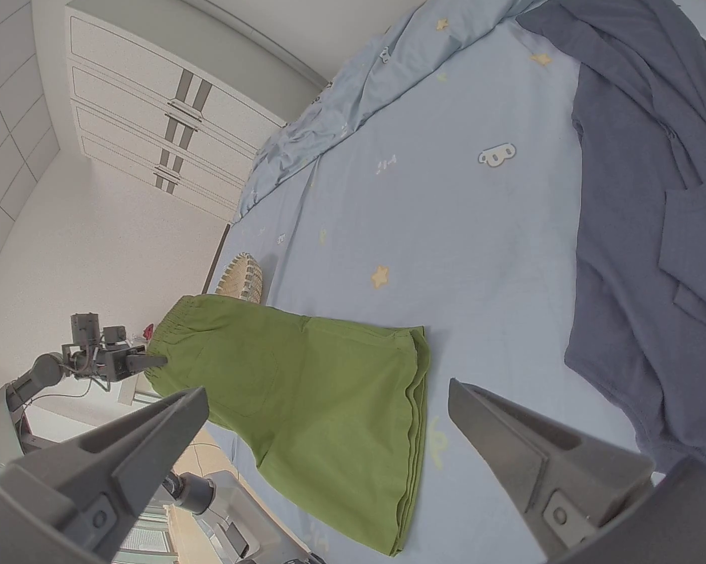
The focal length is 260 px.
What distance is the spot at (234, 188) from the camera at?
75.5 in from the camera.
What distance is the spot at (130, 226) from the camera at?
96.0 in from the camera.
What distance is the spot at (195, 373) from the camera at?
14.4 in from the camera.
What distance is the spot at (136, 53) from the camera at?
30.0 in from the camera.
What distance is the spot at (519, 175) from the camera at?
10.7 in from the camera.
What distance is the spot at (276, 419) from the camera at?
15.3 in from the camera.
